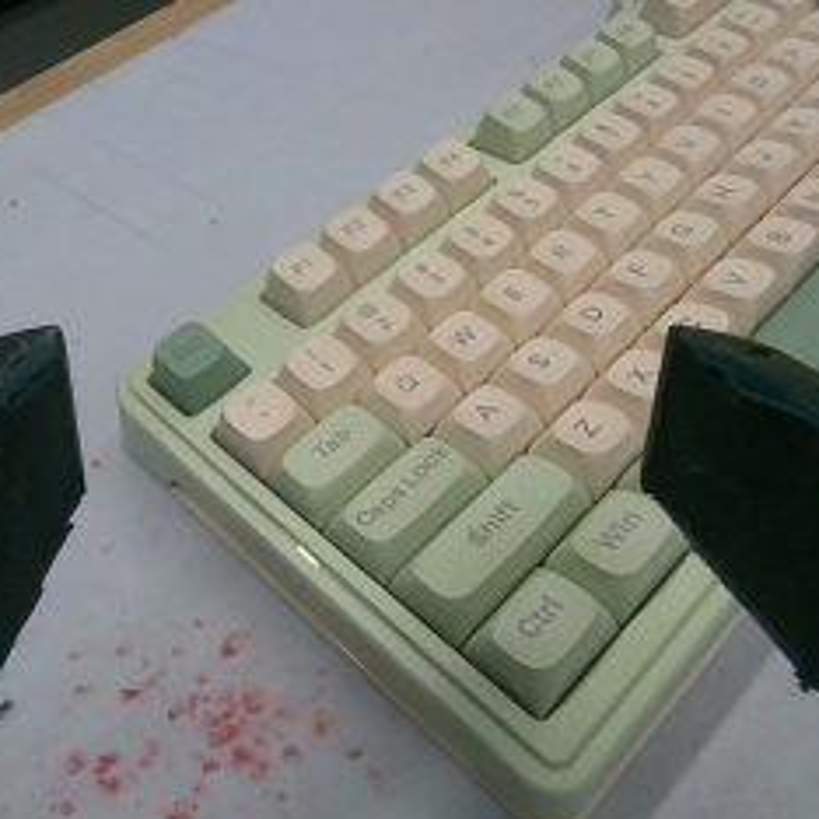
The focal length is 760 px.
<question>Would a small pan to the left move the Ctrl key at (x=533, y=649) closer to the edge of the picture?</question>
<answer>yes</answer>
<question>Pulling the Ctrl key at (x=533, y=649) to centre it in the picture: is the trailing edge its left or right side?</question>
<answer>right</answer>
